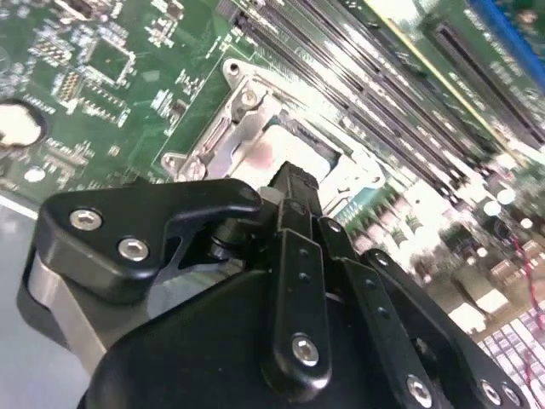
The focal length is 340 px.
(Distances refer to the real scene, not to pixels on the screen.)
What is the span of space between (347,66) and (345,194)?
6.8cm

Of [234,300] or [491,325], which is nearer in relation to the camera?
[234,300]

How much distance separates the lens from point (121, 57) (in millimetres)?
148

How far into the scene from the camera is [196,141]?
0.169 m

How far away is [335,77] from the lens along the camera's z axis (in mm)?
156

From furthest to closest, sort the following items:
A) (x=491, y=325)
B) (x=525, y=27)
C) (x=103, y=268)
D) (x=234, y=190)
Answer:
(x=491, y=325)
(x=525, y=27)
(x=234, y=190)
(x=103, y=268)

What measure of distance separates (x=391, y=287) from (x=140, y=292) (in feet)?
0.255

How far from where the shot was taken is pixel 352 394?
0.067 meters

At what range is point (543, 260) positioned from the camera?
204mm

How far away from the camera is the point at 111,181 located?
179mm

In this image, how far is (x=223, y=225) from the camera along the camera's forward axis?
0.108 m

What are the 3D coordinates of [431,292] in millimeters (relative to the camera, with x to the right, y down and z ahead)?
(109, 61, 227)

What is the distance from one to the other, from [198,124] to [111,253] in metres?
0.108

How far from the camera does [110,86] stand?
15.4 cm

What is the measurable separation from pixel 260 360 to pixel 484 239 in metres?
0.200

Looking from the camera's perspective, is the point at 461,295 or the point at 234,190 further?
the point at 461,295

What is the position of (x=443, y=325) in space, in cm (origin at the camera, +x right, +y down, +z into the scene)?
(5.0, 3.6, 9.8)
